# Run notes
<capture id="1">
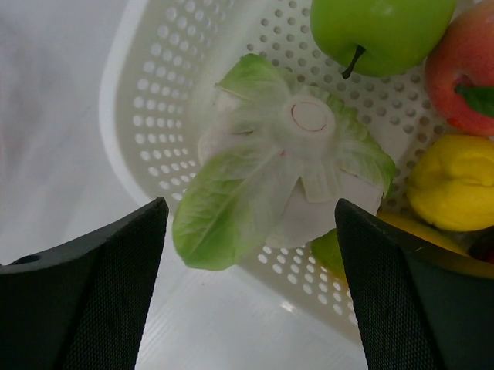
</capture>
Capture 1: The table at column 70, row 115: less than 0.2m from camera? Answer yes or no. No.
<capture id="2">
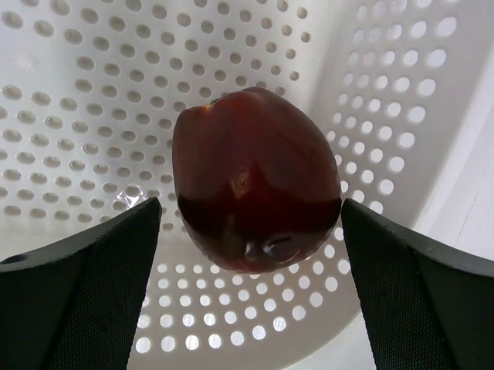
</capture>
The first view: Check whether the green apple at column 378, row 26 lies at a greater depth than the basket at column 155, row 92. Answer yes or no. No.
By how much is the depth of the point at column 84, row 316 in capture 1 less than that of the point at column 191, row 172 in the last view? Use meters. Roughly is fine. 0.05
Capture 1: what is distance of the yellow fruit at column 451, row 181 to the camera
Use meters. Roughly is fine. 0.18
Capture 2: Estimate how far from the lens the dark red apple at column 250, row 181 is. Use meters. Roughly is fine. 0.11
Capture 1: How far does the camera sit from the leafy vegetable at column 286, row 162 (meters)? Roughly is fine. 0.16
